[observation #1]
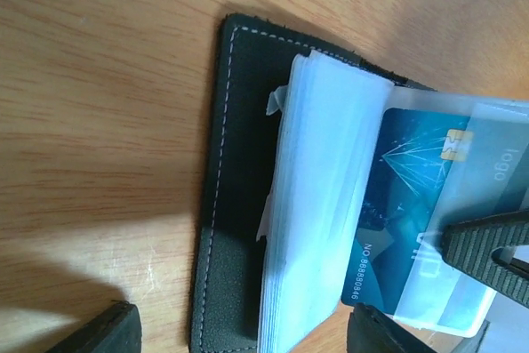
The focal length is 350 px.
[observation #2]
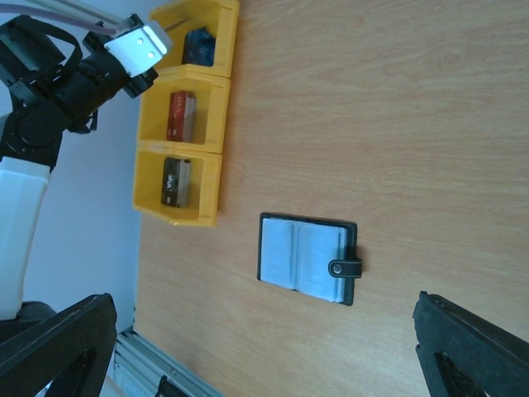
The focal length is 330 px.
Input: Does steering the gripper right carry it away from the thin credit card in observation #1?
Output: nope
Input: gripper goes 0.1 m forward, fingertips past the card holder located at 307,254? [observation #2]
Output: nope
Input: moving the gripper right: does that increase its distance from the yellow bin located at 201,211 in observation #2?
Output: yep
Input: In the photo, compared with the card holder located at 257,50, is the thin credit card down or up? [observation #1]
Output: down
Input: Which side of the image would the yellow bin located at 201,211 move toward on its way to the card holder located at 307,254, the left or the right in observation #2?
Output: right
